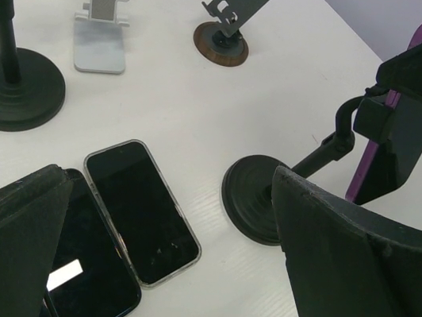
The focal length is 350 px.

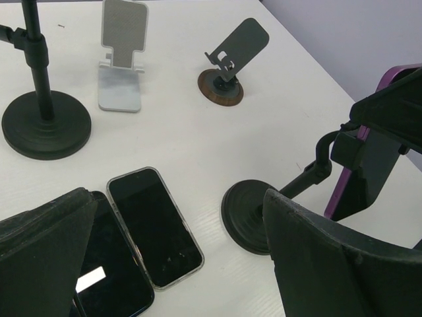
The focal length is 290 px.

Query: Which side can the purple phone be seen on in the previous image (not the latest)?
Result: right
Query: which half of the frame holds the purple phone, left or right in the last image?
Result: right
